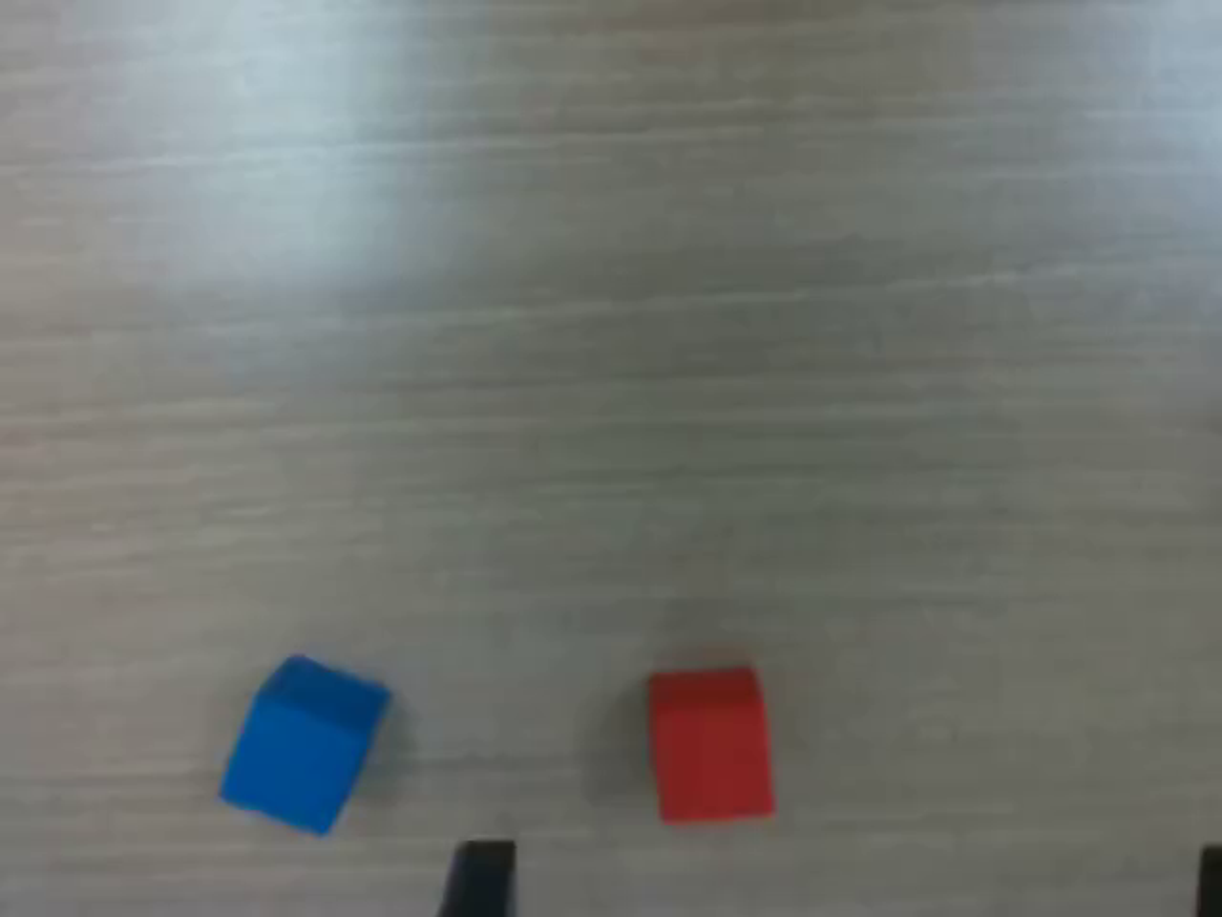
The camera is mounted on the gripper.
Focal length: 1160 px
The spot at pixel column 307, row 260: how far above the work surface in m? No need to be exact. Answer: 0.00
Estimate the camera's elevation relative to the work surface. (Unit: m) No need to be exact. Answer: 0.27
